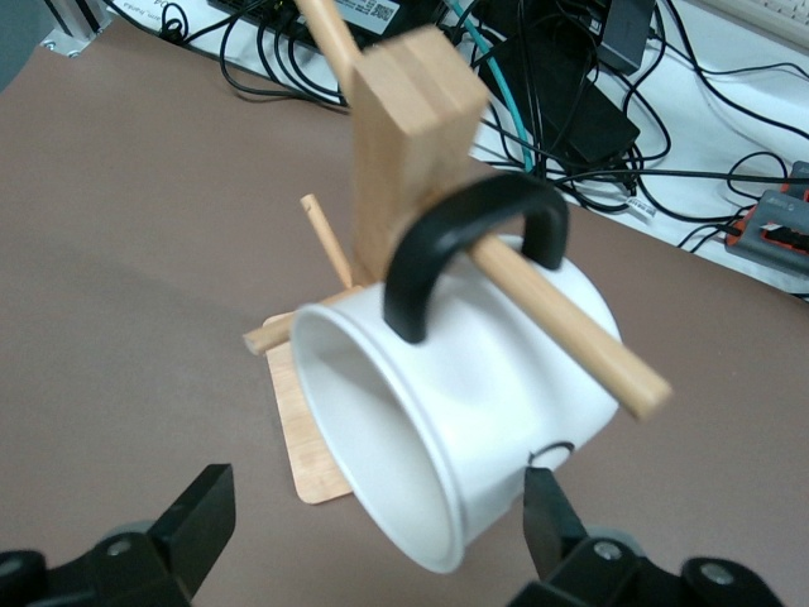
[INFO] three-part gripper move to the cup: 2 centimeters to the right; 3 centimeters up; 3 centimeters back.
